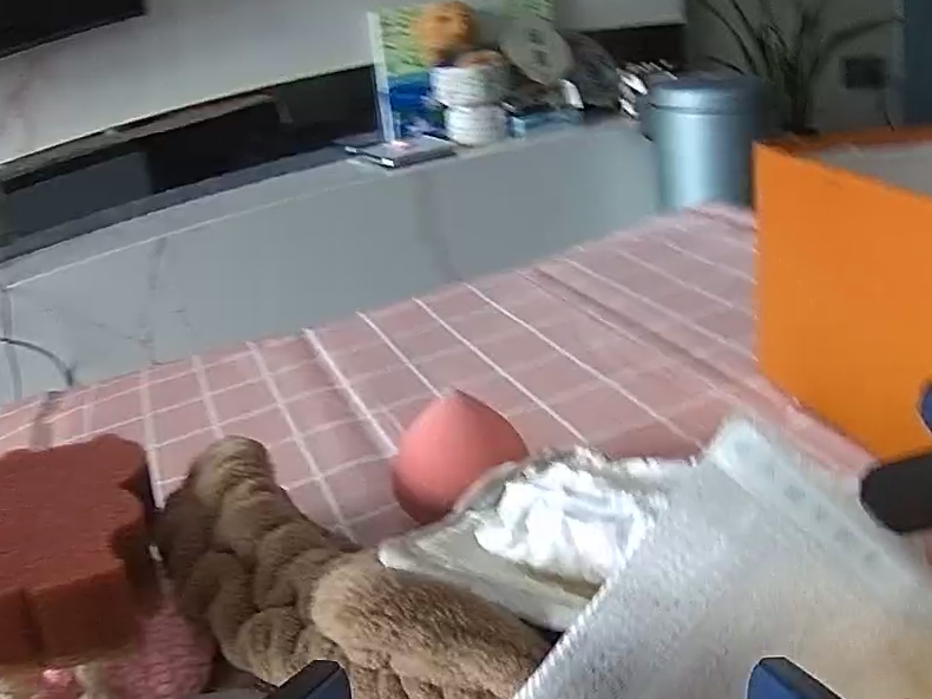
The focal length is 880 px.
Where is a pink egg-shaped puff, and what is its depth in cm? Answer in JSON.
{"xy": [461, 437], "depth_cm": 32.8}
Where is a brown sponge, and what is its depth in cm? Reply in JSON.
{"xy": [48, 575], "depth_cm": 24.2}
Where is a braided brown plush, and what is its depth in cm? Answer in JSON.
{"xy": [284, 592], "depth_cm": 26.2}
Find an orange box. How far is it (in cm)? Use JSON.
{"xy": [913, 255], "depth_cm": 28.5}
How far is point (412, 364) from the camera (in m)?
0.505
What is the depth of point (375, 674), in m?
0.210
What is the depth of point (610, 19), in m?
1.744
